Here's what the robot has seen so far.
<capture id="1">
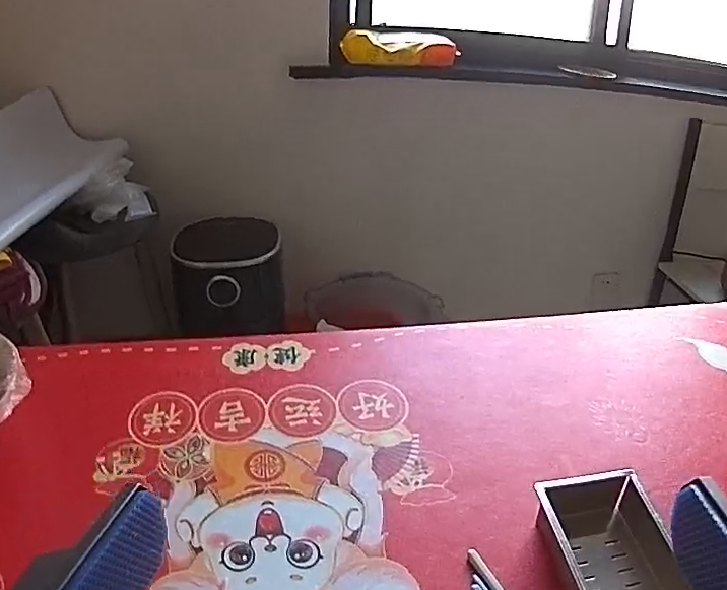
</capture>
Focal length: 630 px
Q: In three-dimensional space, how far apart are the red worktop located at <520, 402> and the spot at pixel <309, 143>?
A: Around 0.88 m.
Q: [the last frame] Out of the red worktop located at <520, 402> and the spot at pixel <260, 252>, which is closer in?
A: The red worktop located at <520, 402>.
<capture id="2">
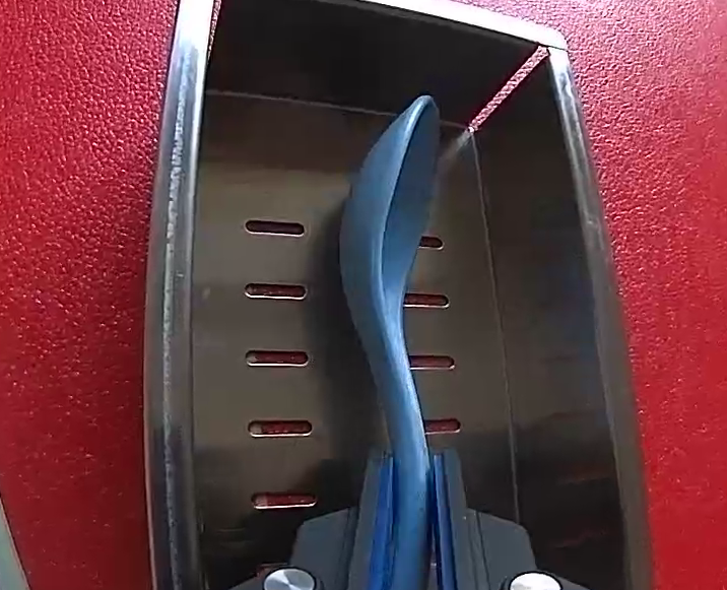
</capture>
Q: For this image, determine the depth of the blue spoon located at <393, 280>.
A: Around 0.13 m.
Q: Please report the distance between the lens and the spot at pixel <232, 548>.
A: Around 0.12 m.
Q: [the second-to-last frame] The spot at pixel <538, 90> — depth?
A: Around 1.36 m.
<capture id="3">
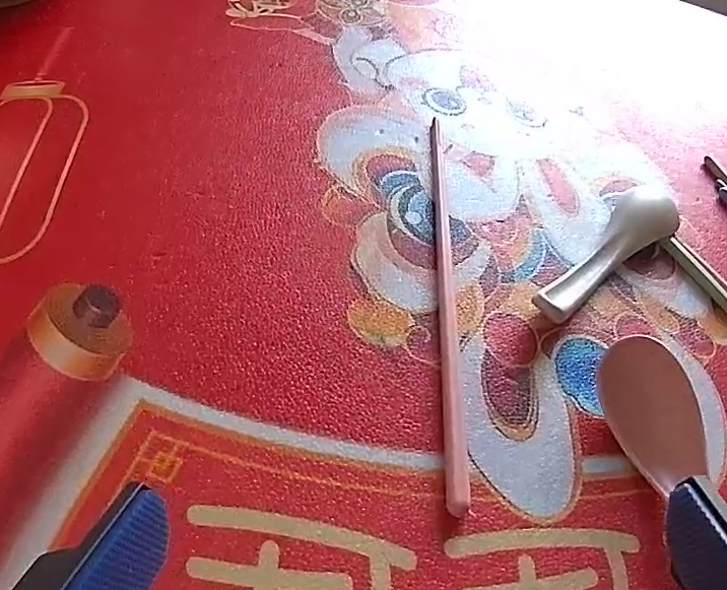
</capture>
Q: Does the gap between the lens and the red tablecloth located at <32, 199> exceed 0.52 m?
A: Nope.
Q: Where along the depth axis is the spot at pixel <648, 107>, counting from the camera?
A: Around 0.41 m.
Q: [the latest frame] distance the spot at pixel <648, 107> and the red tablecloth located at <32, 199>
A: Around 0.40 m.
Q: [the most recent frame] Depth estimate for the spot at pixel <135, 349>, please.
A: Around 0.22 m.
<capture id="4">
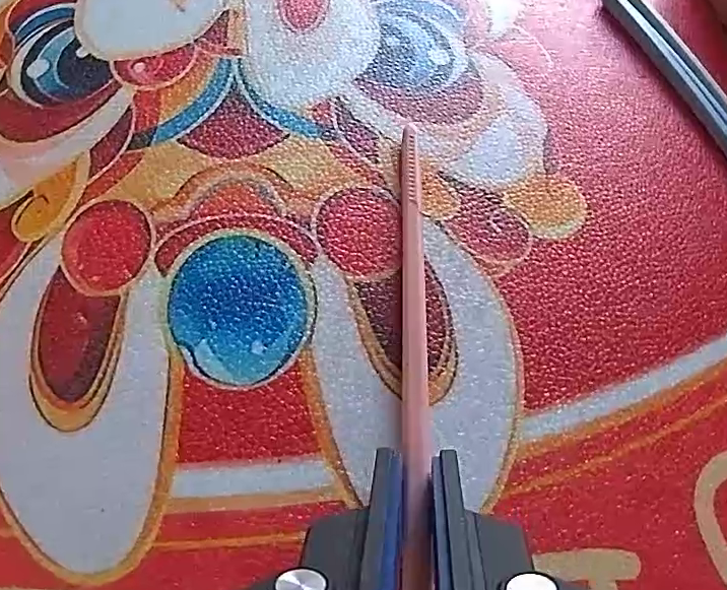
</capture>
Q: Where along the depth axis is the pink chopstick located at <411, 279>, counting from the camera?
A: Around 0.15 m.
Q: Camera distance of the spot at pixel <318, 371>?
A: Around 0.14 m.
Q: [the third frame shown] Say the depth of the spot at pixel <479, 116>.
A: Around 0.36 m.
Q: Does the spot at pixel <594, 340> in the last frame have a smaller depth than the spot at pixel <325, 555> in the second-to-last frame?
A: Yep.
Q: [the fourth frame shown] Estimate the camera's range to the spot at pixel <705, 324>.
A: Around 0.16 m.
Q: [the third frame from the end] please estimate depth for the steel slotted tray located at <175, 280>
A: Around 0.10 m.
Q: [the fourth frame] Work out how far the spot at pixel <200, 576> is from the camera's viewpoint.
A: Around 0.11 m.
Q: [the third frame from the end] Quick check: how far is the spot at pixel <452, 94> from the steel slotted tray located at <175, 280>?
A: Around 0.10 m.
